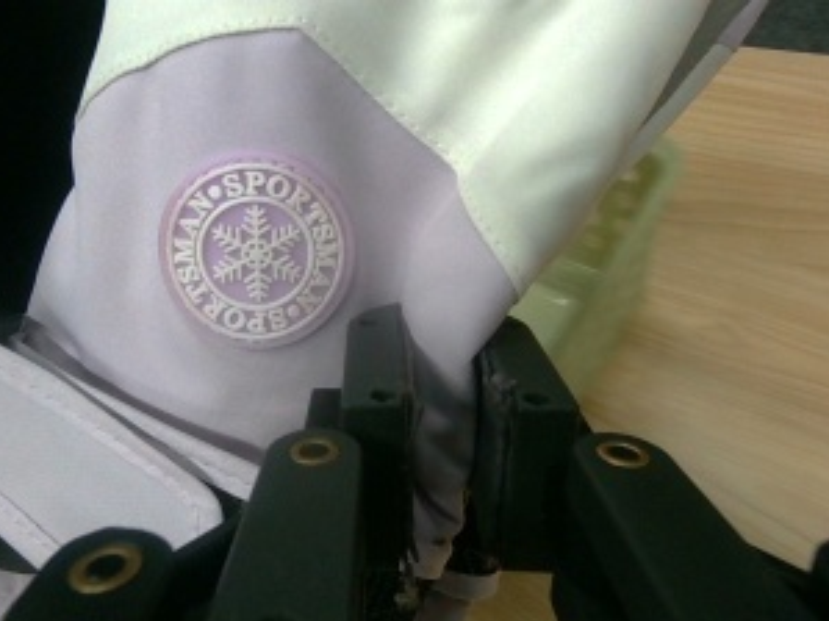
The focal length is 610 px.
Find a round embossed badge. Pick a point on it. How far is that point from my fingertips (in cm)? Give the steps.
Where the fingertips would meet: at (421, 367), depth ≈ 11.2 cm
Round embossed badge: at (259, 253), depth ≈ 9.2 cm
Ahead = object depth - fingertip depth = 9.2 - 11.2 = -2.0 cm
Right of the fingertips ≈ -2.6 cm
Down from the fingertips ≈ -1.8 cm
Total distance = √(ahead² + right² + down²) = √((-2.0)² + (-2.6)² + (-1.8)²) = 3.7 cm
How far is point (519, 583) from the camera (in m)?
0.243
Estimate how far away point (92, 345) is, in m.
0.100
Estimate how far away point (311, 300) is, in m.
0.094
